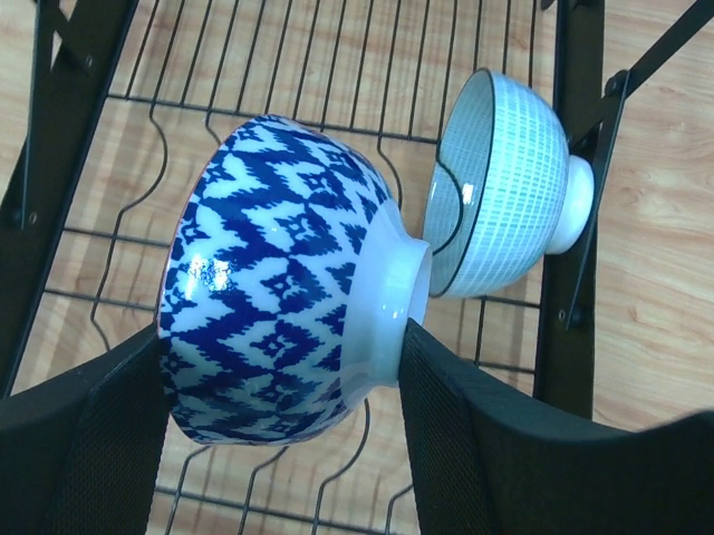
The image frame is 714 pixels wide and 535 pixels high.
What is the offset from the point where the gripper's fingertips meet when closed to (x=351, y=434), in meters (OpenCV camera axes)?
(0.018, 0.074, 0.119)

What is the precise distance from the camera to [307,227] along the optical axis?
113mm

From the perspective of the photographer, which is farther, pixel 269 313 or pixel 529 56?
pixel 529 56

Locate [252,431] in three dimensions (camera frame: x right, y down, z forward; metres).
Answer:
(-0.028, 0.043, 0.124)

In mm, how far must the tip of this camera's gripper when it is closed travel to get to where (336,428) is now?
140

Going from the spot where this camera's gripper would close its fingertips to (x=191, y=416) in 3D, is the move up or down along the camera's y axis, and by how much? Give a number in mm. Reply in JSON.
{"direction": "down", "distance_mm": 19}

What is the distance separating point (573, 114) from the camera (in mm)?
280

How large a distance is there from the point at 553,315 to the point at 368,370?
0.517 ft

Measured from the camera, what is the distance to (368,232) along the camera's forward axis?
0.413 feet

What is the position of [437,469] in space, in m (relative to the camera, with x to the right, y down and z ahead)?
(0.016, 0.042, 0.101)

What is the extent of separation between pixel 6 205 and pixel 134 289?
0.085 metres

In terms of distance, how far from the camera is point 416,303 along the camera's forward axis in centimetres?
14.3

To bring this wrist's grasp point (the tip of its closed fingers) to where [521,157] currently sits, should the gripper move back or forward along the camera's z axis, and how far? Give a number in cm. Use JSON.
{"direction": "forward", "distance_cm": 4.7}

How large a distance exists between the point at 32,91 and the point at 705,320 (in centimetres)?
38.7

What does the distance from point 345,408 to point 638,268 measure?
0.815 ft

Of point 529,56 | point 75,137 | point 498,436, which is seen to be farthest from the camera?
point 529,56

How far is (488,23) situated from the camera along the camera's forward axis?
34.0cm

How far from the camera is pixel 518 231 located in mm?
201

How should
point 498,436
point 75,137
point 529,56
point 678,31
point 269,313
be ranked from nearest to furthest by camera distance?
point 498,436, point 269,313, point 678,31, point 75,137, point 529,56

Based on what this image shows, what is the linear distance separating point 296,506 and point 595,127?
0.246 meters

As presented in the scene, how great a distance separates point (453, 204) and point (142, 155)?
0.655 ft

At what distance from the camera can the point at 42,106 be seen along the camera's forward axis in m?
0.221

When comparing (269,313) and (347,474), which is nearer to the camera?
(269,313)

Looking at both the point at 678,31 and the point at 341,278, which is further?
the point at 678,31

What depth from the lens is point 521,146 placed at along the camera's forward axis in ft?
0.640

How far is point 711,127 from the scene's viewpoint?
1.104 ft

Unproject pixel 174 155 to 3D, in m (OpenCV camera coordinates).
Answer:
(-0.119, -0.073, 0.302)
